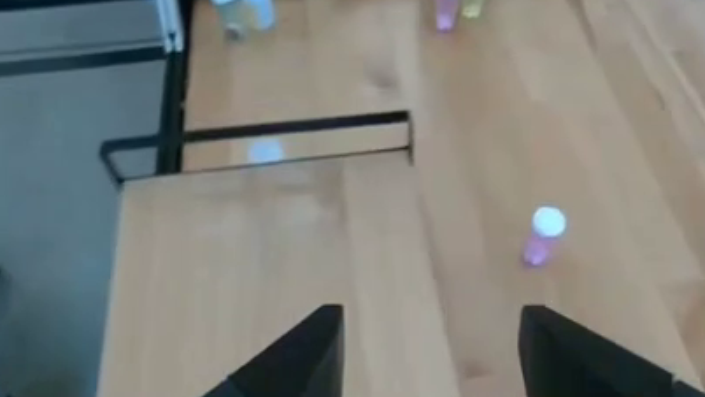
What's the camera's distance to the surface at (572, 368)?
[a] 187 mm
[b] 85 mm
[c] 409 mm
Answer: b
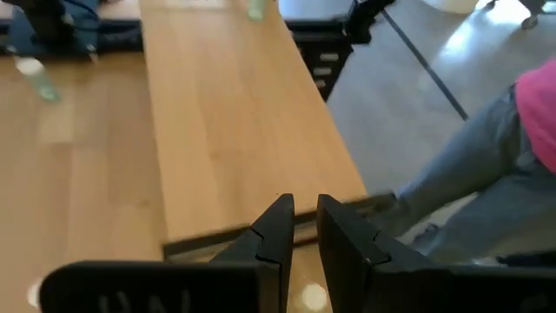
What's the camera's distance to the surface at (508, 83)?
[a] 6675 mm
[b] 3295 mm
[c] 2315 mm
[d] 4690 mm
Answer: c
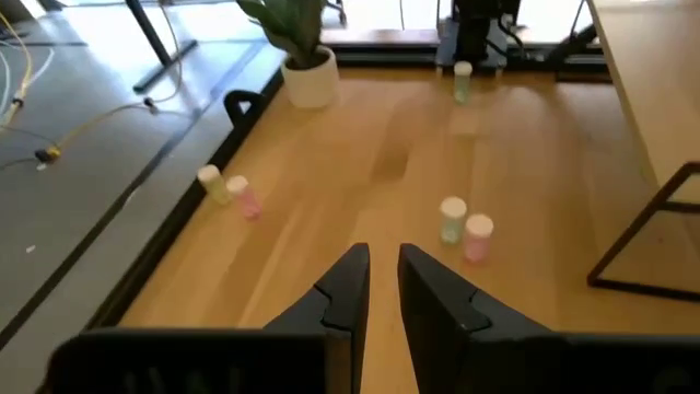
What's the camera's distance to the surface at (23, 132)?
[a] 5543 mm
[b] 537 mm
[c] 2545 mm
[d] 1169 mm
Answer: c
